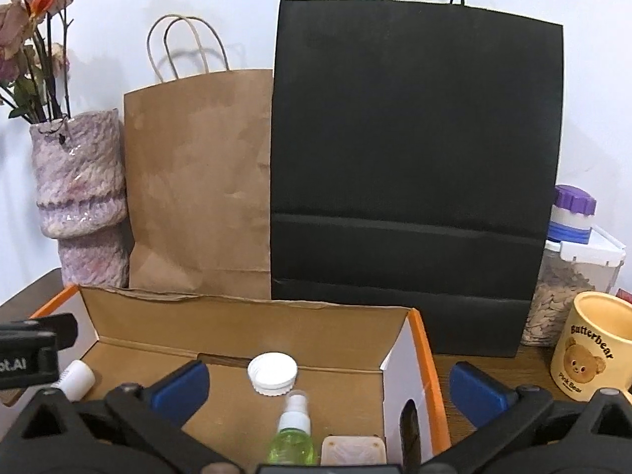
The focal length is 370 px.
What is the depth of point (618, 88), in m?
0.31
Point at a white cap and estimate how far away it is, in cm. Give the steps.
Location: (273, 372)
Edge pixels: (248, 374), (296, 374)
Size in pixels = 296 − 248 = 48 px
Actual size ≈ 4.0 cm
Depth = focal length × actual size / size in pixels = 370 × 4.0 / 48 = 30.8 cm
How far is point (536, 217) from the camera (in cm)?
28.7
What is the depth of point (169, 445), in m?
0.06
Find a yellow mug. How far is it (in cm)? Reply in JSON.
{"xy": [607, 338], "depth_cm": 24.5}
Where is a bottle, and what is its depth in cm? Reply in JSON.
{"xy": [292, 446], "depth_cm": 21.3}
